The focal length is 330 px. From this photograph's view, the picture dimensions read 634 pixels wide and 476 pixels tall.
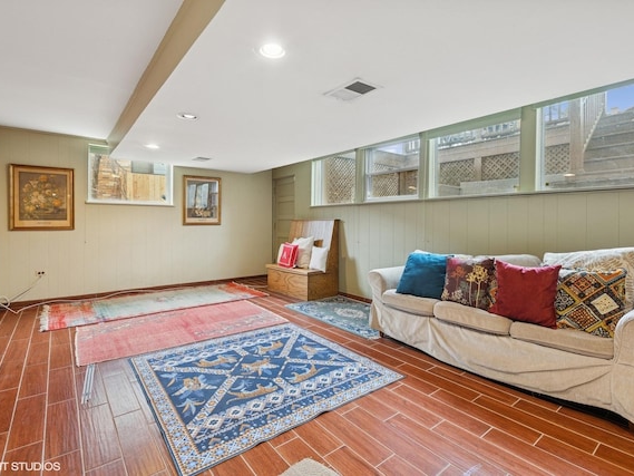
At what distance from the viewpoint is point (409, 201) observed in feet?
13.5

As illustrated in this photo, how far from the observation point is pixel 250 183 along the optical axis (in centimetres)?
669

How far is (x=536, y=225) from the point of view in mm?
3008

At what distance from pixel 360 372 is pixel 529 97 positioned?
2531 mm

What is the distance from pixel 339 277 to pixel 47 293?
166 inches

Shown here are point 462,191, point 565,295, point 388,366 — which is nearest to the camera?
point 565,295

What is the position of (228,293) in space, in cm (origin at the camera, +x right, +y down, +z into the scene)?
(-141, 90, 531)

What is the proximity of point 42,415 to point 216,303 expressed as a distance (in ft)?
8.65

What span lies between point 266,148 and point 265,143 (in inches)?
11.3

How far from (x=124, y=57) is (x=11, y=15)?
2.08 feet

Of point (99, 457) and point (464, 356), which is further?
point (464, 356)

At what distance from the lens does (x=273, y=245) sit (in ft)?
23.1

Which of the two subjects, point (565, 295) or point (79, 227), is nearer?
point (565, 295)

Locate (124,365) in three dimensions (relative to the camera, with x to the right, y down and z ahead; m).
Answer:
(-1.57, 1.04, 2.71)

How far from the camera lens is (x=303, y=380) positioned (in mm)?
2388

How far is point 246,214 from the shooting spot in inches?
263

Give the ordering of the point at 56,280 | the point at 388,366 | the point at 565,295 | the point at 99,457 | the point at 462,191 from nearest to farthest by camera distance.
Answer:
the point at 99,457
the point at 565,295
the point at 388,366
the point at 462,191
the point at 56,280

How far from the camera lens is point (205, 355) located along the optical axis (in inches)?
112

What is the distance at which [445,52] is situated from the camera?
6.30 ft

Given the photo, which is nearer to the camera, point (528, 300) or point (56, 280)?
point (528, 300)

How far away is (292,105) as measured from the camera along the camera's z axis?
281cm

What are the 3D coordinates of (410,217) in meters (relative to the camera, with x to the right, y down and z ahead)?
(1.19, -0.25, 4.10)

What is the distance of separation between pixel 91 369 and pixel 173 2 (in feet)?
8.81
